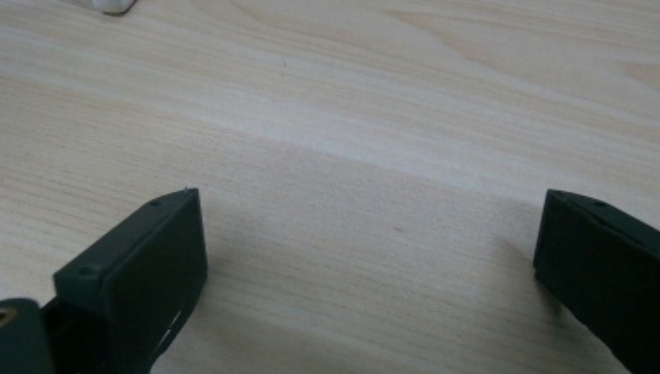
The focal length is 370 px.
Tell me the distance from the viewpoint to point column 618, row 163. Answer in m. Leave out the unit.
0.115
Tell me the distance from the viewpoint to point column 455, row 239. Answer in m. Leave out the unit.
0.105
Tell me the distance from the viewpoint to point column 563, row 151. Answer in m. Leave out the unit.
0.117
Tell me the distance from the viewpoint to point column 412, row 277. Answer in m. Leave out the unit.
0.100
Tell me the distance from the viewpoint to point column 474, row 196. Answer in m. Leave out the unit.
0.110
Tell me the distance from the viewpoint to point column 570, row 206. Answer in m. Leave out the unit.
0.077
